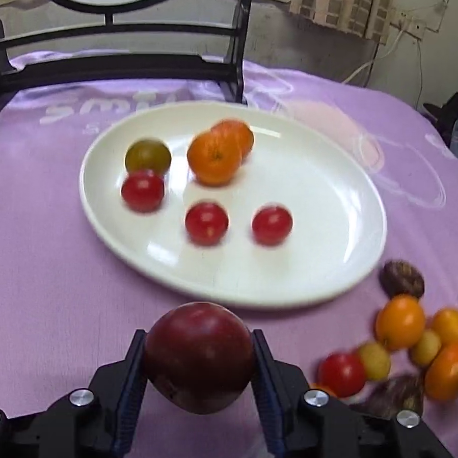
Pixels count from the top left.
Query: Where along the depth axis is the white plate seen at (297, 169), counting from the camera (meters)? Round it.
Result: Approximately 0.30 meters.
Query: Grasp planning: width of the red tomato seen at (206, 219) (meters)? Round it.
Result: Approximately 0.03 meters.
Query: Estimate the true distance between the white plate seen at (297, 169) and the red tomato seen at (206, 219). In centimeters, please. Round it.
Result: Approximately 15 centimeters.
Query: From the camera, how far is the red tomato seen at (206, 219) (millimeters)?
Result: Approximately 208 millimeters.
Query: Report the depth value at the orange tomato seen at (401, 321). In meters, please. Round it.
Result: Approximately 0.18 meters.
